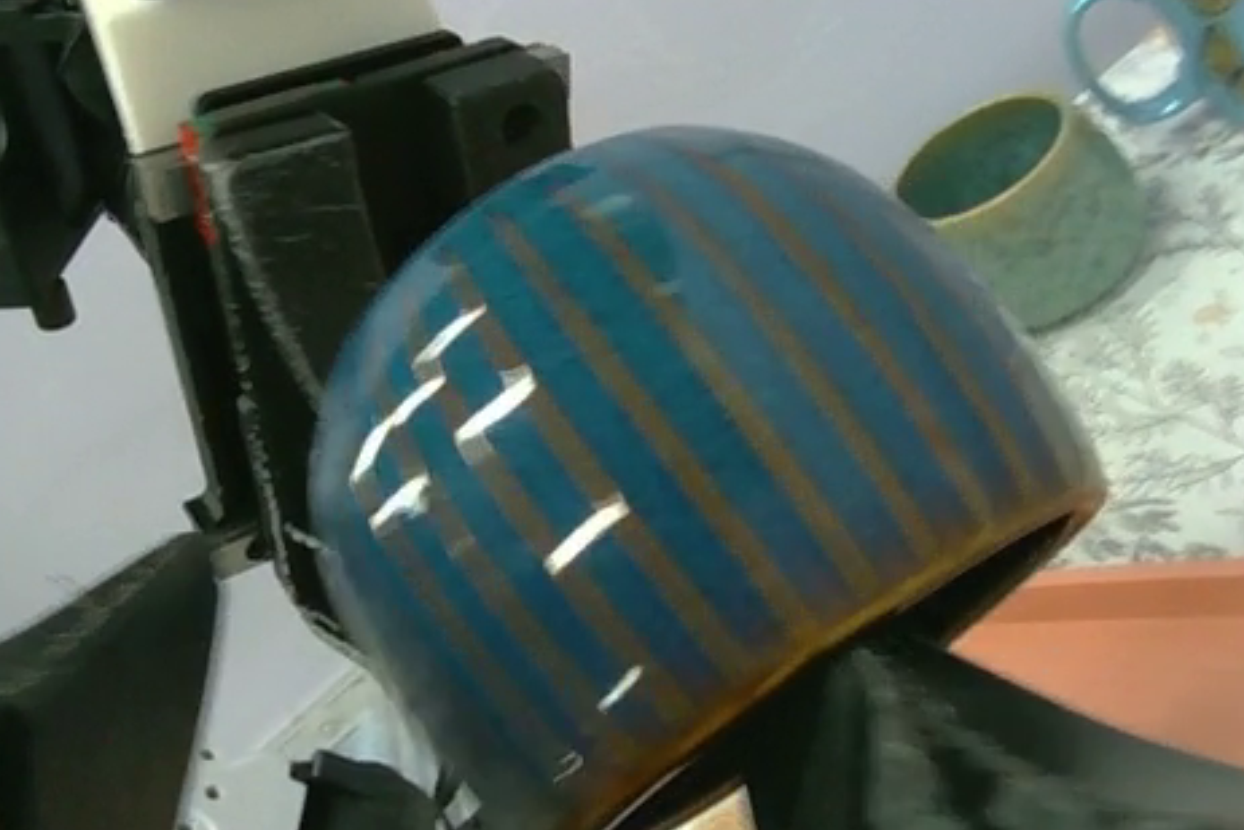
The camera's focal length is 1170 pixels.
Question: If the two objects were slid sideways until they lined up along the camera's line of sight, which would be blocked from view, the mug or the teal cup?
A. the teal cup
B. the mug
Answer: A

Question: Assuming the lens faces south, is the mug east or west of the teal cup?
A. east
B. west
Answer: A

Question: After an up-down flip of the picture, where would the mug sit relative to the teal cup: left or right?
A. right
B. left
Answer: B

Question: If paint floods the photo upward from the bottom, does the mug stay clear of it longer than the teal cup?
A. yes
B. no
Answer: B

